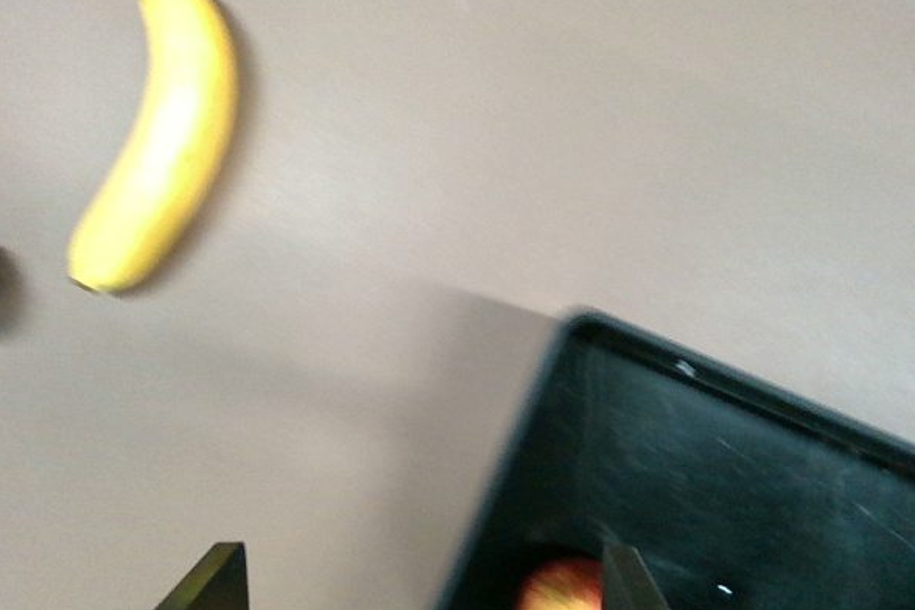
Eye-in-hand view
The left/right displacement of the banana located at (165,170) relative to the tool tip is 0.149 m to the left.
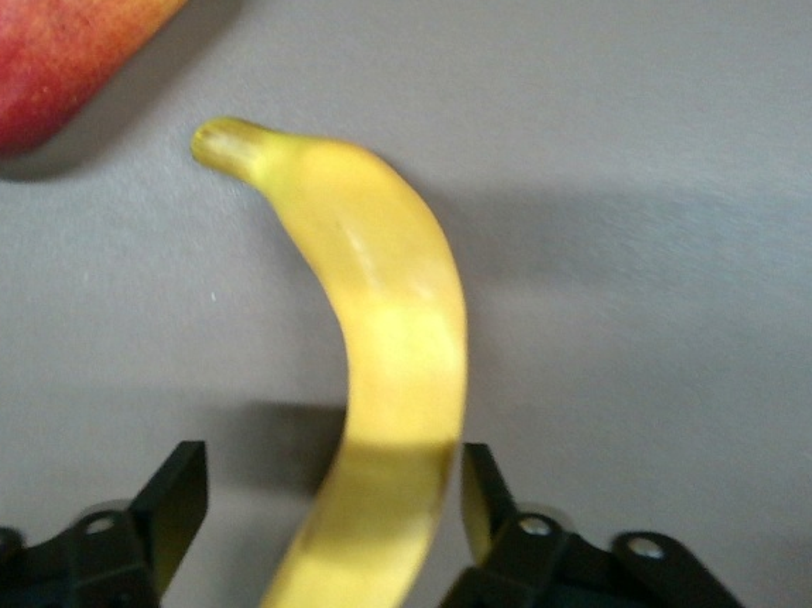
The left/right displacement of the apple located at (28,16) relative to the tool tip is 0.070 m to the left.
